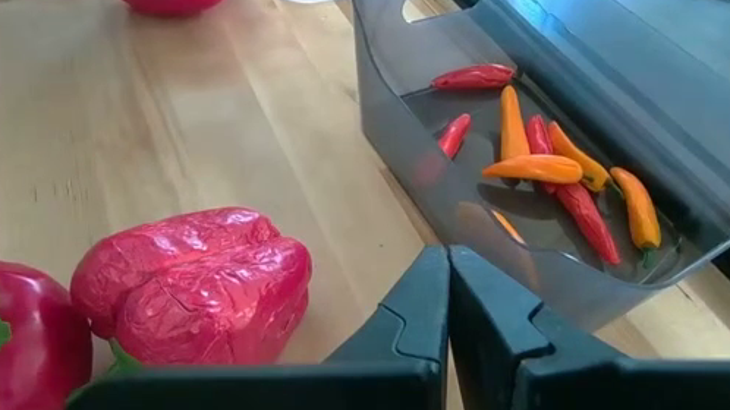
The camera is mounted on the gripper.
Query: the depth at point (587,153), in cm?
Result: approx. 28.1 cm
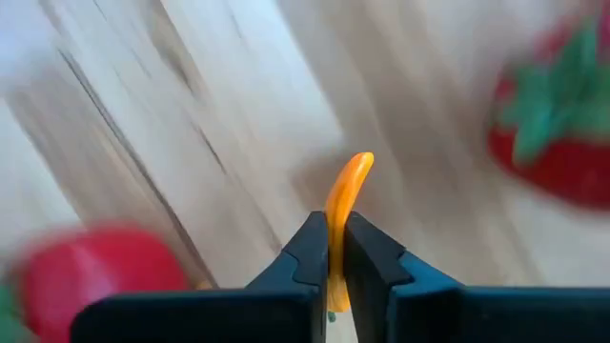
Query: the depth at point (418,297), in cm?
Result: approx. 5.1 cm
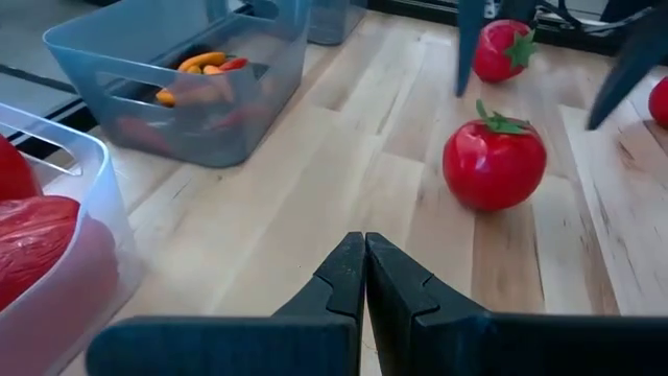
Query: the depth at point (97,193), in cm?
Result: approx. 13.9 cm
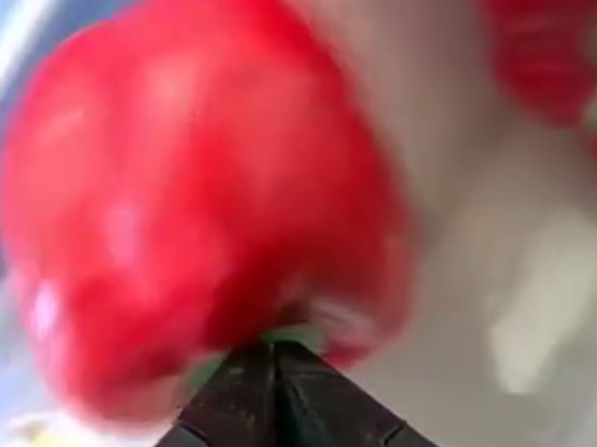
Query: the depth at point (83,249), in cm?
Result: approx. 9.8 cm
